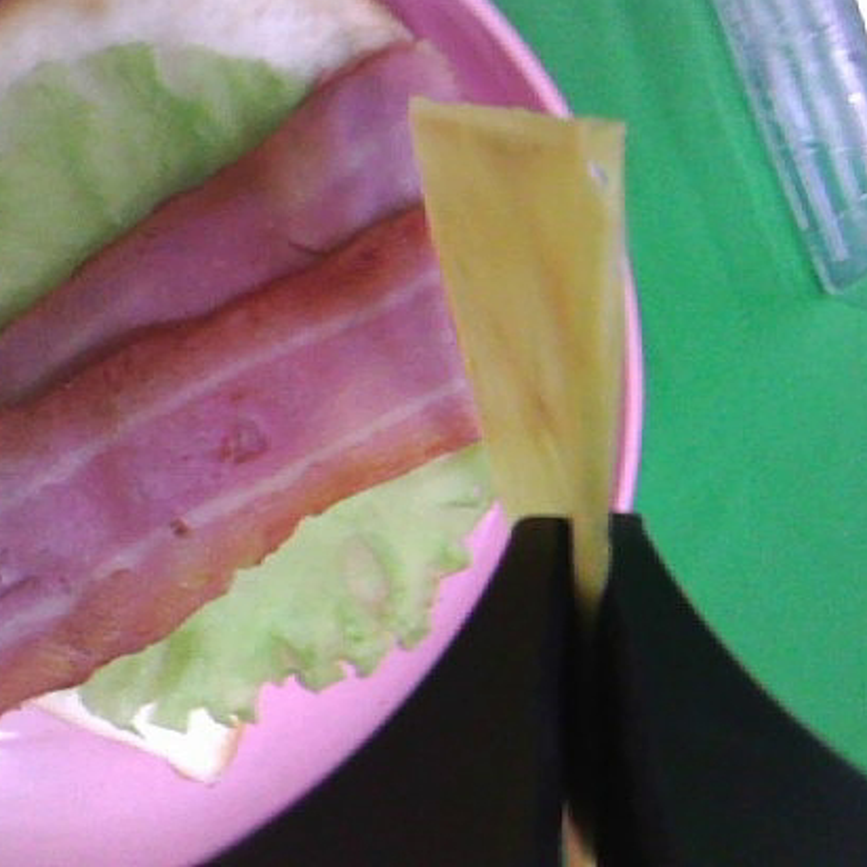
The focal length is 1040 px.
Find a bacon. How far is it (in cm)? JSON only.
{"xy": [76, 520], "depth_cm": 15.9}
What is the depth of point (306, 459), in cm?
17.7
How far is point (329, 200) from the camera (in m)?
0.179
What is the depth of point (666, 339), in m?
0.262
